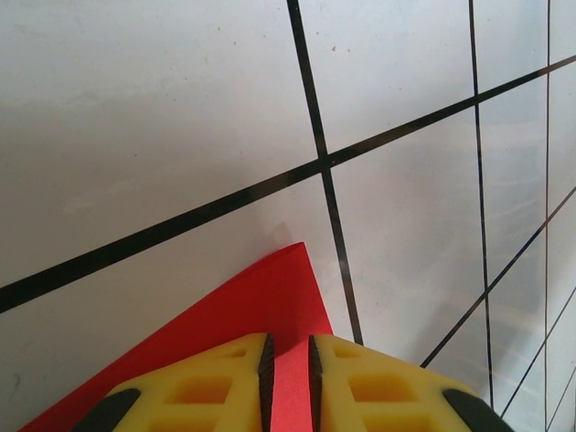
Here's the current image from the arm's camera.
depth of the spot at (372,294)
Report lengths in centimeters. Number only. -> 12.5
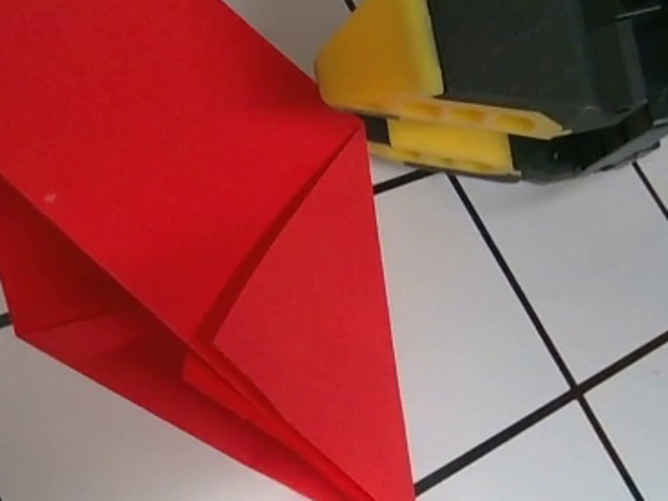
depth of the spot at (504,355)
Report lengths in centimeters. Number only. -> 26.9
